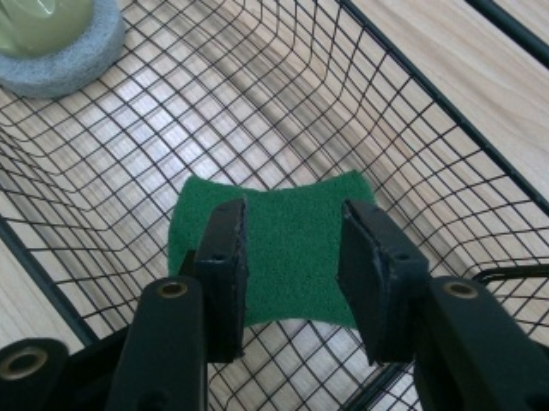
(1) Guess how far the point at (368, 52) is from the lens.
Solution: 228 millimeters.
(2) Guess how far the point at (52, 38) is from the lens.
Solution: 181 millimeters.
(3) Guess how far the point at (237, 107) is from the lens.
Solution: 212 millimeters.
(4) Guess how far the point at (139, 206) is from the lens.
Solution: 193 millimeters.
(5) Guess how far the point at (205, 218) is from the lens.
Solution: 166 millimeters.
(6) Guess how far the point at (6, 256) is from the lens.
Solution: 183 millimeters.
